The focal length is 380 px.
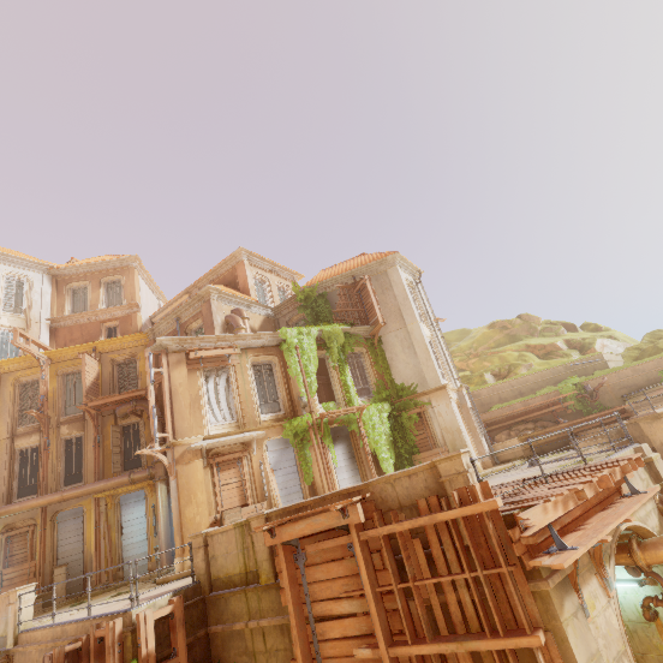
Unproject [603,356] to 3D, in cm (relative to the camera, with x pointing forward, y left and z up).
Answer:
(2451, -1800, -162)

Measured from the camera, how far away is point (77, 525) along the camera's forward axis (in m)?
20.6

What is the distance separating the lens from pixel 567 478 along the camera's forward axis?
776cm

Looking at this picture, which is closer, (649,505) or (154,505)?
(649,505)

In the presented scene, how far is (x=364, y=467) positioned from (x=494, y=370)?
15889 millimetres

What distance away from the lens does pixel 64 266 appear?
28197 mm

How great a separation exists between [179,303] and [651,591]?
1117 inches

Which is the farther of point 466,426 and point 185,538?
point 466,426

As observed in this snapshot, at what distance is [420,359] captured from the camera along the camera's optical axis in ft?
68.7

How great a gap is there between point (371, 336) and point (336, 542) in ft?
49.1

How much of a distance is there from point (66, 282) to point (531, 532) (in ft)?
105

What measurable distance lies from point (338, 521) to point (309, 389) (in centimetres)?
1156

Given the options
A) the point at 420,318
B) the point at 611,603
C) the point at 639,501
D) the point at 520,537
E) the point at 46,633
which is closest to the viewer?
the point at 520,537

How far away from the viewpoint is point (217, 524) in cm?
1519

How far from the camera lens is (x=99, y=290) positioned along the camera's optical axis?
28.2 m

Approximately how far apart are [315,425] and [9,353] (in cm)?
2035

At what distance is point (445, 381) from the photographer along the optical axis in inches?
869

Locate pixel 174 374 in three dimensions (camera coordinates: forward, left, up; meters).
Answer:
(17.02, 6.71, -1.82)

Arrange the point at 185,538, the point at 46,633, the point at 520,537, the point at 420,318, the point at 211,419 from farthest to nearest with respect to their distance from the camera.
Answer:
the point at 420,318, the point at 211,419, the point at 185,538, the point at 46,633, the point at 520,537

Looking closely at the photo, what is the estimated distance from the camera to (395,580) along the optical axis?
709 cm

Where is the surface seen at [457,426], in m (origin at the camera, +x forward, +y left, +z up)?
(19.23, -6.39, -4.81)

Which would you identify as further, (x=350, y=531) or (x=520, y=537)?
(x=350, y=531)

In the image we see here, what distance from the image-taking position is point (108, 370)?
933 inches
